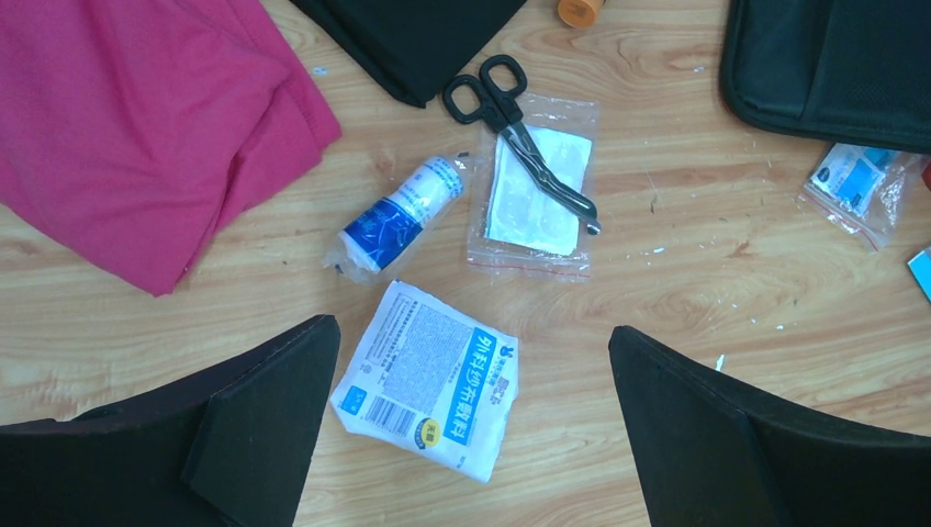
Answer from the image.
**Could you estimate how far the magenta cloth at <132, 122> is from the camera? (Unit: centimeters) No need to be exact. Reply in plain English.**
The magenta cloth at <132, 122> appears at a camera distance of 27 cm.

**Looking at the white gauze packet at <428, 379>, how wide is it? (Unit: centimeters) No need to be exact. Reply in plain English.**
The breadth of the white gauze packet at <428, 379> is about 11 cm.

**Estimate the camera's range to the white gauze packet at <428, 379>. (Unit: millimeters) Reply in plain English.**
Along the camera's viewing axis, the white gauze packet at <428, 379> is 298 mm out.

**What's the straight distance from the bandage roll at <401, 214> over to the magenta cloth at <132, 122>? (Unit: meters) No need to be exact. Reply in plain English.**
The vector from the bandage roll at <401, 214> to the magenta cloth at <132, 122> has a length of 0.16 m.

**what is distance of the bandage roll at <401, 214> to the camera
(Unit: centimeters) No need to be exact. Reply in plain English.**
The camera sees the bandage roll at <401, 214> at a depth of 29 cm.

